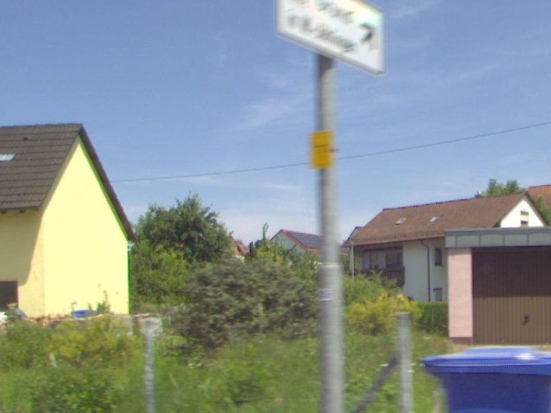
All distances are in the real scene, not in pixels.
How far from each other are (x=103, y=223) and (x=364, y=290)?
33.5ft

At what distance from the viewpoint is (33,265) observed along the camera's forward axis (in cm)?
2427

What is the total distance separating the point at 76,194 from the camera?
2634cm

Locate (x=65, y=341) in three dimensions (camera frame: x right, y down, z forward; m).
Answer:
(-3.00, 1.89, 11.21)

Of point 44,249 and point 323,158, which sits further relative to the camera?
point 44,249

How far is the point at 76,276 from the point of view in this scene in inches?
1019

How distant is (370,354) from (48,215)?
53.1 feet

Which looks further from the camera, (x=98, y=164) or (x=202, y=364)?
(x=98, y=164)

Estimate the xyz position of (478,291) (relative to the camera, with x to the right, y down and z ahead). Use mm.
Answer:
(4651, 1854, 17137)

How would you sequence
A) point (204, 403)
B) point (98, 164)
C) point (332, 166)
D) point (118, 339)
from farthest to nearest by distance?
point (98, 164), point (118, 339), point (204, 403), point (332, 166)

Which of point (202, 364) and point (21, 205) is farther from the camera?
point (21, 205)

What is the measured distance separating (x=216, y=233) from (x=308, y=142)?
209 feet

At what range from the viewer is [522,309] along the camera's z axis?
16.9 meters

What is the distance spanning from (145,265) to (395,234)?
68.3 ft

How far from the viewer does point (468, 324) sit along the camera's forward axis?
16.8 meters

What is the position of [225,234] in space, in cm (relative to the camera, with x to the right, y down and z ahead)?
(-428, 245, 6878)

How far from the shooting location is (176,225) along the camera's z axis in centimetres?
6742

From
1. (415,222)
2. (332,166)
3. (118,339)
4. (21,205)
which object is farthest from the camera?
(415,222)

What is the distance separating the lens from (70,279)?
83.8ft

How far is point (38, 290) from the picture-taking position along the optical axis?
2414cm

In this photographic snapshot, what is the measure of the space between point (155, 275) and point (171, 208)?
22.2 metres

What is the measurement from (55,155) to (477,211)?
38.7 meters

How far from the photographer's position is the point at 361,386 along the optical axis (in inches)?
277
